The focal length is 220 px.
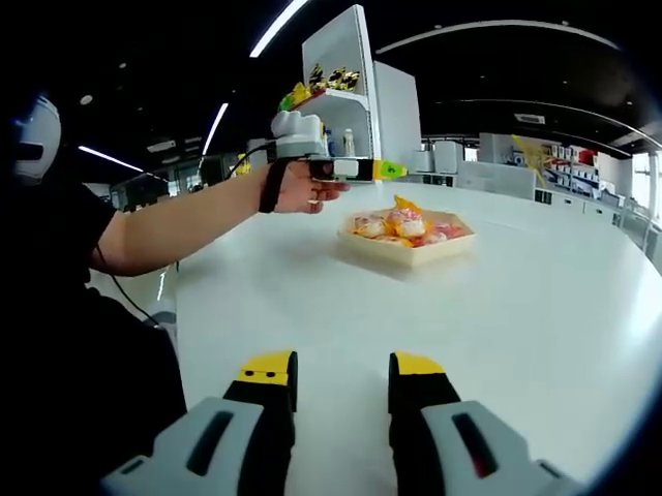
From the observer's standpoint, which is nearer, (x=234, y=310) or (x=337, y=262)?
(x=234, y=310)

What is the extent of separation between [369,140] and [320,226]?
87.7cm

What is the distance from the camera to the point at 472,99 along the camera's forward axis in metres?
3.35

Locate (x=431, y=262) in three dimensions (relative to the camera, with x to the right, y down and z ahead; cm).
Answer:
(11.8, 1.8, 26.4)

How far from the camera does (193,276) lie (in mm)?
278

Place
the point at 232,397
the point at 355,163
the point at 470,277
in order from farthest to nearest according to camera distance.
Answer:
the point at 355,163 > the point at 470,277 > the point at 232,397

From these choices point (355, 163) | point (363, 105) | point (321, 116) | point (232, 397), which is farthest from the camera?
point (321, 116)

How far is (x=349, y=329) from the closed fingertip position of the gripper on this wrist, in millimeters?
44

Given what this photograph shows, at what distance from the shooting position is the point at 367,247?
27.5 cm

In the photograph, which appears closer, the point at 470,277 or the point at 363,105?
the point at 470,277

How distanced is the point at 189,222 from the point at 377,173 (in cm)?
26.0

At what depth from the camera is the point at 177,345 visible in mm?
143

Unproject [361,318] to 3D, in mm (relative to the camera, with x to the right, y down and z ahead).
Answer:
(18, 60, 181)

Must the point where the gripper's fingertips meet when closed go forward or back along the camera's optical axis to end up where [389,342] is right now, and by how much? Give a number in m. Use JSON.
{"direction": "forward", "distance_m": 0.024}

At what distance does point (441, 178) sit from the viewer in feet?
7.73

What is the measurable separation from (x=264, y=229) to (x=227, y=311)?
12.27 inches

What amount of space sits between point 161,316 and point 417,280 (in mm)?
463

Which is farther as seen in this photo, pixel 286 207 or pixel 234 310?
pixel 286 207

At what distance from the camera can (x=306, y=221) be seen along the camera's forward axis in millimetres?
514

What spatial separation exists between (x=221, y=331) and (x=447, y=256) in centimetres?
28.7

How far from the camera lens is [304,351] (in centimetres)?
14.9

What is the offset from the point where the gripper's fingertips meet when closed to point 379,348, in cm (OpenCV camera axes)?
(1.7, 1.8, 1.9)

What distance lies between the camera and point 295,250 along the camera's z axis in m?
0.34

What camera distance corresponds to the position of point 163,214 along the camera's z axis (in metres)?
0.23

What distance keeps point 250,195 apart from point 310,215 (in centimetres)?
29.8

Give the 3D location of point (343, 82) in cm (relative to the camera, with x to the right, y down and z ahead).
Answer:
(2.1, -91.7, 93.9)

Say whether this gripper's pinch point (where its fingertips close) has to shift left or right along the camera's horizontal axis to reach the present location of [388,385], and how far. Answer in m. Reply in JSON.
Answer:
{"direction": "right", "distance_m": 0.019}
